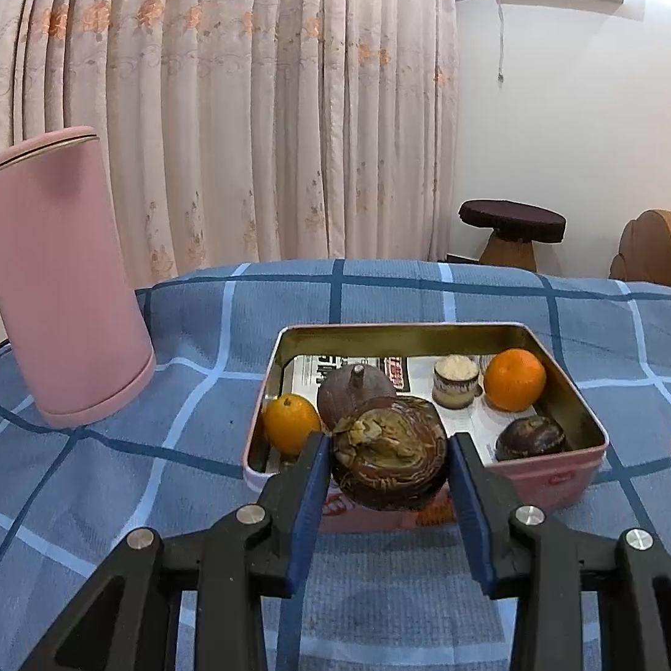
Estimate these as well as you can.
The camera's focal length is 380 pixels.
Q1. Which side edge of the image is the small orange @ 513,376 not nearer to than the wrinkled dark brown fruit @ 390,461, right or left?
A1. left

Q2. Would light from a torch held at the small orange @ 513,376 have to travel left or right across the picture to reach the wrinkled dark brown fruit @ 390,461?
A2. left

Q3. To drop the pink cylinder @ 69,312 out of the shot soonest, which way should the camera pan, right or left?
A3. right

